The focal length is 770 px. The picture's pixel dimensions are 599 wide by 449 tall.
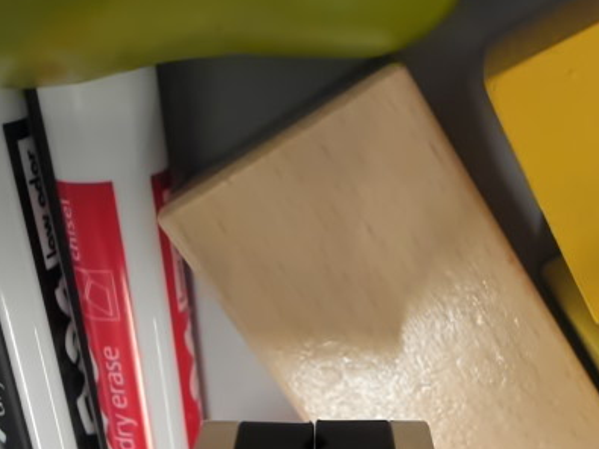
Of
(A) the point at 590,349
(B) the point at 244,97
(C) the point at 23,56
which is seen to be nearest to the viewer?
(C) the point at 23,56

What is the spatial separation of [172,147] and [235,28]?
42 mm

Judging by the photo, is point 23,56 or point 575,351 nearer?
point 23,56

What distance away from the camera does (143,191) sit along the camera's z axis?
0.417 feet

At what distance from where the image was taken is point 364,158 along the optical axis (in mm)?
117

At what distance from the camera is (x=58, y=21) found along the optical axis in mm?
87

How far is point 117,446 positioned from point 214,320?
28 millimetres

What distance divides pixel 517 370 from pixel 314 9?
2.65 inches

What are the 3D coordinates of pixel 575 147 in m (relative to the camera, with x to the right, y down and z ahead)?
(0.037, -0.010, 0.101)

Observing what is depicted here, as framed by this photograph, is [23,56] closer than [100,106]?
Yes

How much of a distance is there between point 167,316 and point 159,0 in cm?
6.1

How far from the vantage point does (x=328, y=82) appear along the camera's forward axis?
0.133m

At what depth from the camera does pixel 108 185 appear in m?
0.125

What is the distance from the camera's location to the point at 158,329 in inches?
5.27

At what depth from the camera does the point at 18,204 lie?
5.05 inches

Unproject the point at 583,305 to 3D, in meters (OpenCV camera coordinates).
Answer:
(0.044, 0.013, 0.118)

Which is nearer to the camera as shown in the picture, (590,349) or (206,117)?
(590,349)

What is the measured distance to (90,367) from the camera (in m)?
0.142

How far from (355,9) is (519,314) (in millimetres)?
56

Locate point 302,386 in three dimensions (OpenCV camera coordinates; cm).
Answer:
(0.1, 2.7, 12.9)

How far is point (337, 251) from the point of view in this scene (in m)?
0.122

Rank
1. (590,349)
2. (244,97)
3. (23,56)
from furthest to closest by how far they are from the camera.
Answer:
(244,97) > (590,349) > (23,56)

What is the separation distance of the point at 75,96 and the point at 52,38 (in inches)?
1.33
